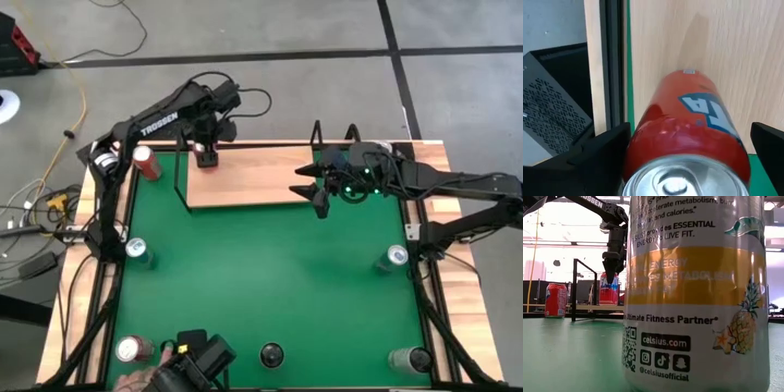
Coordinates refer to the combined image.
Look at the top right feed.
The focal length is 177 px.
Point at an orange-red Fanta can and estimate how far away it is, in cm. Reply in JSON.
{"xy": [684, 135], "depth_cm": 6.9}
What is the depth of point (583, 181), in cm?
6.1
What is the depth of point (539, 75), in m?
0.520
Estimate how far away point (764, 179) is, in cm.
24.6
